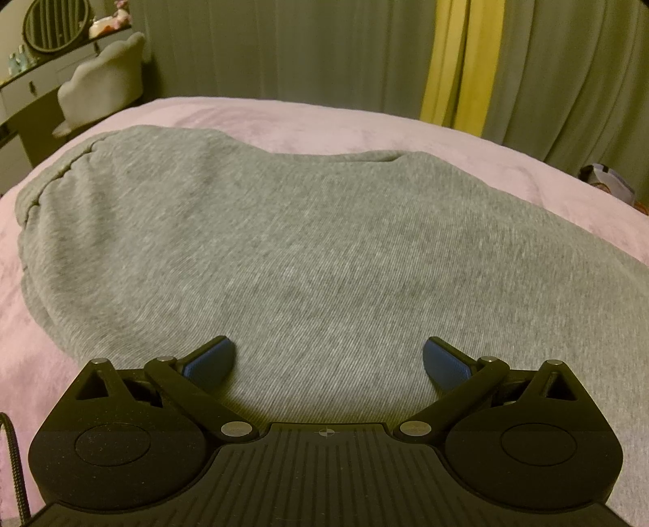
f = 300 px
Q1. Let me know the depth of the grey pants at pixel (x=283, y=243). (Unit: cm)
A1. 18 cm

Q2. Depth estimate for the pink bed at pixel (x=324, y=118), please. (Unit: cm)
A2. 41 cm

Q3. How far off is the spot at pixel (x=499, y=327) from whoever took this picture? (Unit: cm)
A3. 15 cm

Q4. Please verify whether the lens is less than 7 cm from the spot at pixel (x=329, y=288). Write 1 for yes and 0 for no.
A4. 0

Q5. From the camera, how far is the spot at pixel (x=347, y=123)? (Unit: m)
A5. 0.39 m

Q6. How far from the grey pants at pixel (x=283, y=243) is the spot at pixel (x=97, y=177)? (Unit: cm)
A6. 18 cm

